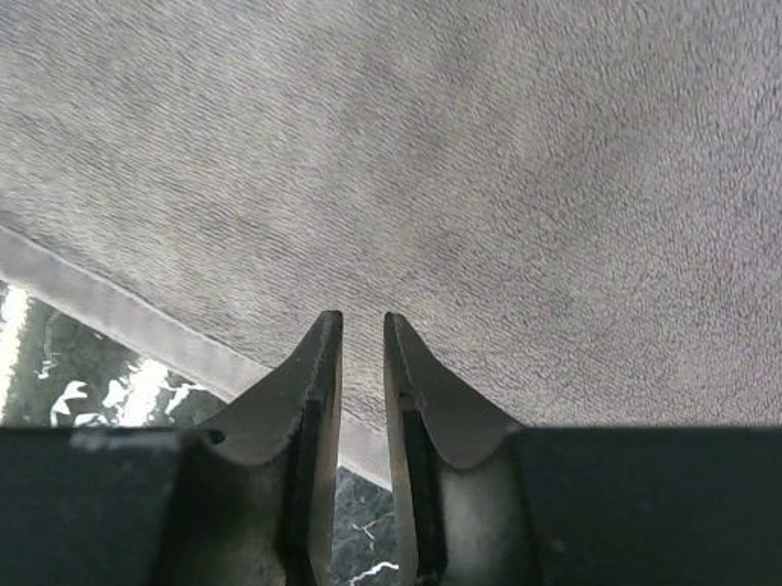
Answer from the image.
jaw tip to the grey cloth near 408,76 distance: 7.3 cm
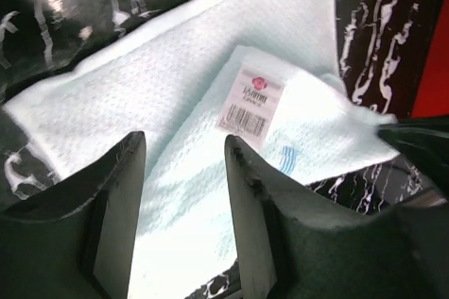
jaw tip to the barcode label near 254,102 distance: 10.3 cm
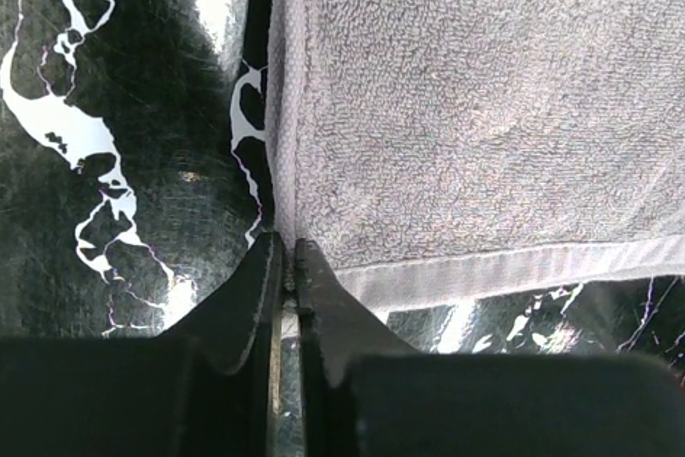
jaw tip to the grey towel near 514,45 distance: 8.7 cm
